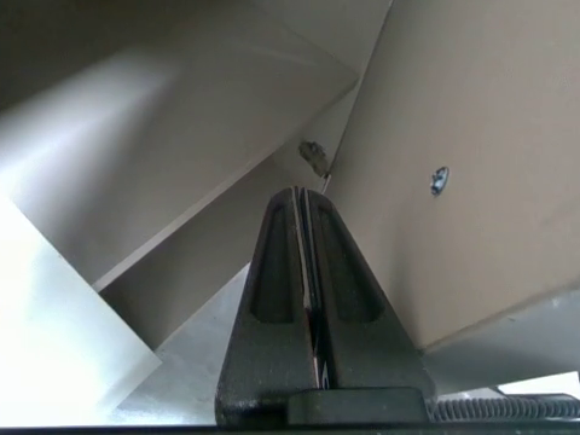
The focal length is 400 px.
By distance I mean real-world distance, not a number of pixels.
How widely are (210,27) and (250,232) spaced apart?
0.345 m

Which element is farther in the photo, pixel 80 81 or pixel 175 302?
pixel 175 302

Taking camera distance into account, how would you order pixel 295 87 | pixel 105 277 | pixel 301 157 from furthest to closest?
pixel 301 157, pixel 295 87, pixel 105 277

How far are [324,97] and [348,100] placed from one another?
0.065m

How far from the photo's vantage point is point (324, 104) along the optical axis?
1.558 ft

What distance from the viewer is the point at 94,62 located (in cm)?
46.7

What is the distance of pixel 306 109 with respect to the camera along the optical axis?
468 mm

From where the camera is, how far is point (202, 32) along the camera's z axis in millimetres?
514

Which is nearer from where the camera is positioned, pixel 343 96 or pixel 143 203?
pixel 143 203

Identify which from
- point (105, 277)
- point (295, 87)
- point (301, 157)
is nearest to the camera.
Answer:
point (105, 277)

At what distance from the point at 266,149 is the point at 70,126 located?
0.703 feet

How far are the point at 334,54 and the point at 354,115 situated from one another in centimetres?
8.1

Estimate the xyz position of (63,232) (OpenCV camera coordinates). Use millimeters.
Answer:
(-210, 14, 355)

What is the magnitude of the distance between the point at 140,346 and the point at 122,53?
36.4cm

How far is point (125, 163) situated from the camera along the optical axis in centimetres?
40.3

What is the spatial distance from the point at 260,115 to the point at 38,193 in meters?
0.246

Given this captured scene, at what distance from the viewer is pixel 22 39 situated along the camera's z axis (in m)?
0.460

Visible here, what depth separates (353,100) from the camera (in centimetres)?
52.9

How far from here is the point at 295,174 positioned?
0.753m

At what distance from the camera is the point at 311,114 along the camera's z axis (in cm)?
46.5

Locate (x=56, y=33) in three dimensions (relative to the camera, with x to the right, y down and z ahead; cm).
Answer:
(-29.2, -23.0, 47.8)

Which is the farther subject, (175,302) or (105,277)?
(175,302)

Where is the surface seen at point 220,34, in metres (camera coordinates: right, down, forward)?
(-0.091, -0.240, 0.515)
